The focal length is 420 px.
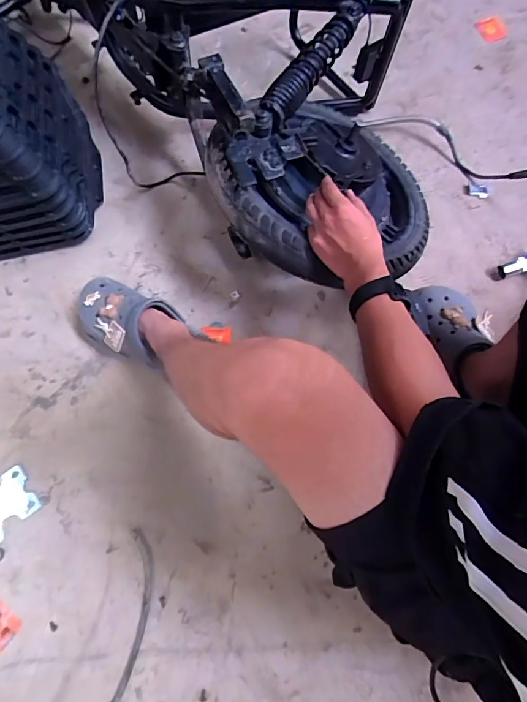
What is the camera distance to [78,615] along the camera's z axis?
0.59 metres

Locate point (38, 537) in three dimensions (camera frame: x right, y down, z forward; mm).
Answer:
(-334, 277, 628)

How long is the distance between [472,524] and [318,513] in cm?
12.4

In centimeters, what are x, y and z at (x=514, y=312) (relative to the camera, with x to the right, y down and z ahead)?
(42.6, -6.6, 71.9)

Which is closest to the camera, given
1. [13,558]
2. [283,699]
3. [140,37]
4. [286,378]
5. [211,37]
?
[286,378]

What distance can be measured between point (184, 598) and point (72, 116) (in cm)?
83.6

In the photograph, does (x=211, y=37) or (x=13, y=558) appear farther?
(x=211, y=37)

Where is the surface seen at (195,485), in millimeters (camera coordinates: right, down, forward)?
(-105, 207, 649)

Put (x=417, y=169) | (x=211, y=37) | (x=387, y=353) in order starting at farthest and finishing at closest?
(x=211, y=37), (x=417, y=169), (x=387, y=353)

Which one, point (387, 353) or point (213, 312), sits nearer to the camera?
point (387, 353)

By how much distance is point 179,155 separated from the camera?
0.89 m

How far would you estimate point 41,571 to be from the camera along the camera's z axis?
61.5 cm

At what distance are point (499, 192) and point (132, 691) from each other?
1029 mm

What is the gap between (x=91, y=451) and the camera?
672 millimetres

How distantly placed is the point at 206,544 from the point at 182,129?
2.673 feet

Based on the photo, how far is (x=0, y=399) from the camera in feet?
2.29

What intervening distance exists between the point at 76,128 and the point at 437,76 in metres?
0.78

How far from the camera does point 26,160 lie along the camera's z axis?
2.069 ft

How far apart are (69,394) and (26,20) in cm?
97.9

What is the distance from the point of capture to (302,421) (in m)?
0.29

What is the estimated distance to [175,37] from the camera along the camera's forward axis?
2.296 ft

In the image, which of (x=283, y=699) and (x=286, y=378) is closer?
(x=286, y=378)

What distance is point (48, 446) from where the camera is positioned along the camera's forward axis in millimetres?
672
